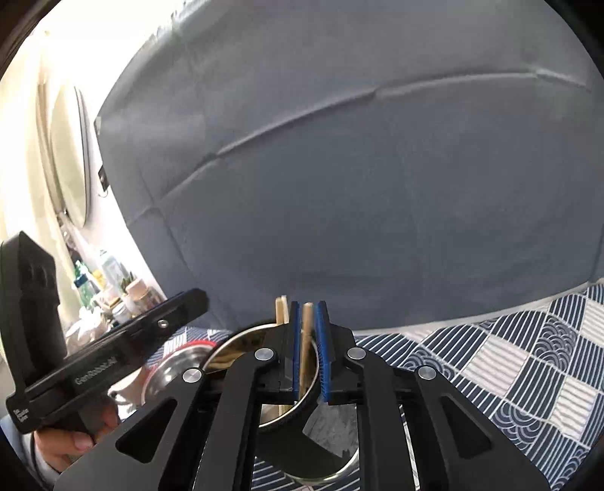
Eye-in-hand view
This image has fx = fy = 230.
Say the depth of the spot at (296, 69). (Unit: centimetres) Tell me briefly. The camera is 19.5 centimetres from the spot at (296, 69).
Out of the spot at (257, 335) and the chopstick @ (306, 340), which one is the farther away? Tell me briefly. The spot at (257, 335) lies farther out.
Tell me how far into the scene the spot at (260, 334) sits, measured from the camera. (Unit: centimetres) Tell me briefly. 19.1 centimetres or so.
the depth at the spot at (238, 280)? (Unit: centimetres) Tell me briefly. I'd estimate 38.2 centimetres.
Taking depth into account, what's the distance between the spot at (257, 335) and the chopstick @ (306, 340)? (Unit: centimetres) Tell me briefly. roughly 9.1 centimetres
